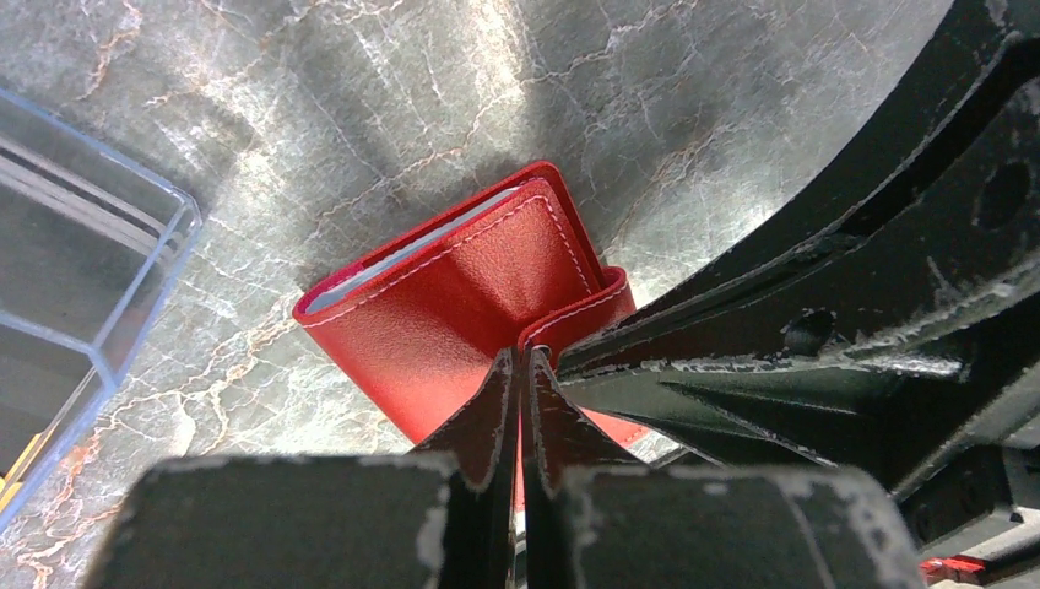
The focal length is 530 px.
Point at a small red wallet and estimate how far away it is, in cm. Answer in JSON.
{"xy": [486, 282], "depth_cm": 14.3}
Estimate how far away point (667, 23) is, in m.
0.134
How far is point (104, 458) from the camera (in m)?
0.153
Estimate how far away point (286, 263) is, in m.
0.138
